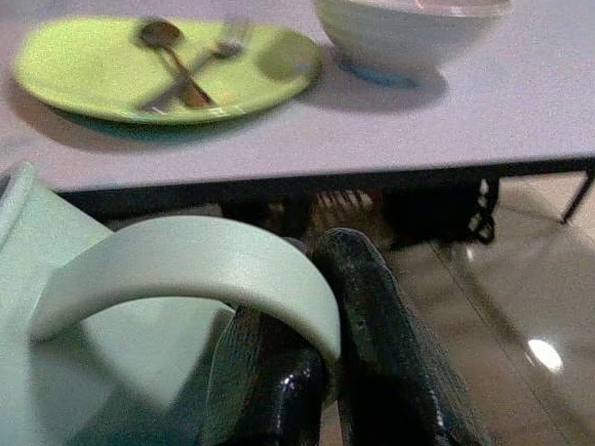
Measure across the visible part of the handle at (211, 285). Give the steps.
Actual span ≈ 5.0 cm
Edge pixels: (54, 273), (334, 296)
Apparent span = √((334 - 54)² + (296 - 273)²) = 281 px
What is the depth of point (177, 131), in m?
0.255
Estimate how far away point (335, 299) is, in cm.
7.0
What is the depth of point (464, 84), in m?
0.336
